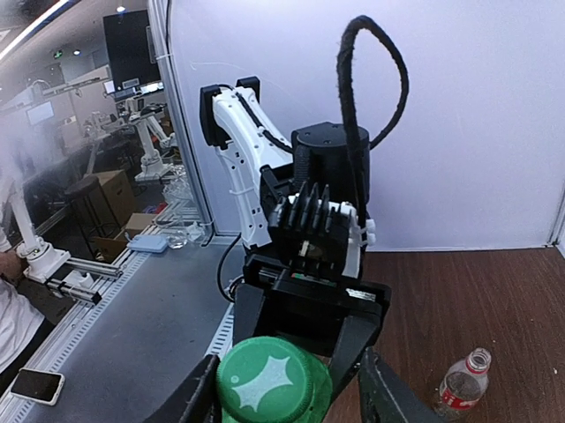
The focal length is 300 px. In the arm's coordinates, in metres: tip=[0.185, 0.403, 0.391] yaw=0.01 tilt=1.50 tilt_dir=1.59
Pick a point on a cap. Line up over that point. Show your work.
Cap: at (274, 383)
Where the gripper would land: (291, 369)
Offset right in the picture ≈ -0.003 m
Offset up in the picture ≈ -0.012 m
Picture right, in the arm's axes = (cos(yaw), sin(yaw)) = (cos(0.01), sin(0.01)) = (1.000, 0.010)
Picture up, in the arm's axes = (-sin(yaw), cos(yaw)) = (-0.010, 1.000)
Move = offset right · picture right + offset up · picture up = -0.003 · (1.000, 0.010) + (-0.012) · (-0.010, 1.000) = (-0.003, -0.012) m
Target = tip + move = (0.185, 0.403) + (-0.003, -0.012) = (0.182, 0.391) m
Distance to move = √((-0.003)² + (-0.012)²) = 0.012 m
Already lined up (within 0.02 m)? 0.012 < 0.02, so yes
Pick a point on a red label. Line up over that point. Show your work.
Red label: at (455, 401)
Where the gripper would land: (291, 369)
Offset right in the picture ≈ 0.184 m
Offset up in the picture ≈ 0.083 m, after correcting for the viewing angle (in raw pixels, the point is below the landing spot)
Picture right, in the arm's axes = (cos(yaw), sin(yaw)) = (cos(0.01), sin(0.01)) = (1.000, 0.010)
Picture up, in the arm's axes = (-sin(yaw), cos(yaw)) = (-0.010, 1.000)
Move = offset right · picture right + offset up · picture up = 0.184 · (1.000, 0.010) + 0.083 · (-0.010, 1.000) = (0.183, 0.085) m
Target = tip + move = (0.185, 0.403) + (0.183, 0.085) = (0.368, 0.488) m
Distance to move = √(0.183² + 0.085²) = 0.202 m
Already lined up (within 0.02 m)? 0.202 ≥ 0.02, so no
